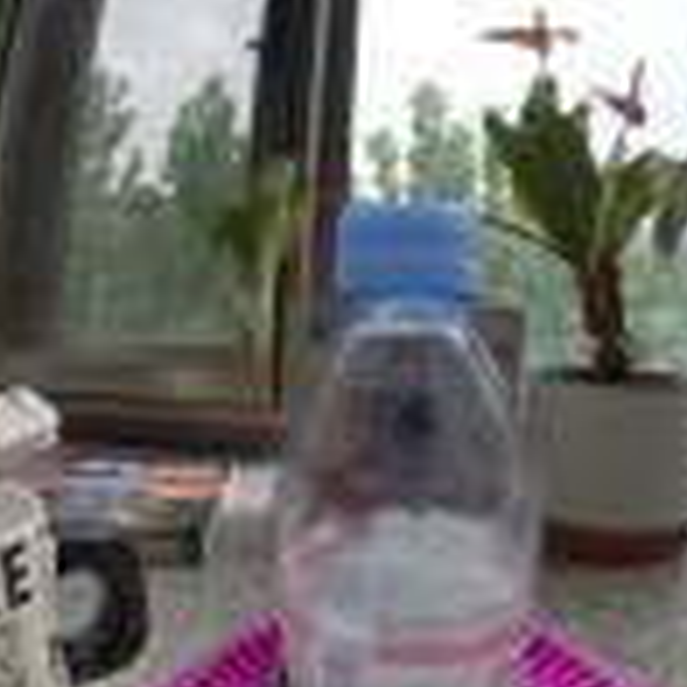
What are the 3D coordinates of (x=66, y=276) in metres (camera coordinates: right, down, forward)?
(-0.463, -0.116, 0.947)

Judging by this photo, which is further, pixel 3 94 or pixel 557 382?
pixel 3 94

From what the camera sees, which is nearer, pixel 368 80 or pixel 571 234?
pixel 571 234

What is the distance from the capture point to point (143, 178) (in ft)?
3.037

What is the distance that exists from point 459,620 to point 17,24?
3.731ft

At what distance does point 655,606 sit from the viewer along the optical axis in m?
0.367

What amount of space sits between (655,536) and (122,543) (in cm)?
41.4

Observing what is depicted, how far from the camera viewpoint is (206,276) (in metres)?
0.924

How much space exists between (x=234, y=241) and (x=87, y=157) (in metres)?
0.590

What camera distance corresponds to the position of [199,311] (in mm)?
927

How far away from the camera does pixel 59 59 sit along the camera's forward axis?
36.46 inches

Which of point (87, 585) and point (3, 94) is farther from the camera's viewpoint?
point (3, 94)

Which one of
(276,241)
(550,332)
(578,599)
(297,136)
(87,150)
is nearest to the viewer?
(578,599)

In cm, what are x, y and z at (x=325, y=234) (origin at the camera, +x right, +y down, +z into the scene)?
(-2.6, -15.0, 83.8)

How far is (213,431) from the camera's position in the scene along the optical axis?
0.845m

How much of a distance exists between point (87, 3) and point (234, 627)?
3.482ft

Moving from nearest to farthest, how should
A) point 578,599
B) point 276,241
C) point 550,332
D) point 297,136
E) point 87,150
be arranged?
point 578,599
point 276,241
point 297,136
point 550,332
point 87,150

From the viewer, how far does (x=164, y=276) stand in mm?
930

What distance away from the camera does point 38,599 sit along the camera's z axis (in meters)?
0.169

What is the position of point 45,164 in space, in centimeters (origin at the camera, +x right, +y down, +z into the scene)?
(-51.8, -31.3, 93.8)

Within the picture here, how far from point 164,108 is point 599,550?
0.879 meters

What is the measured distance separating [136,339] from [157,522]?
1.688 ft

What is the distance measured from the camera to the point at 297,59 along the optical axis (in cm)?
77.4
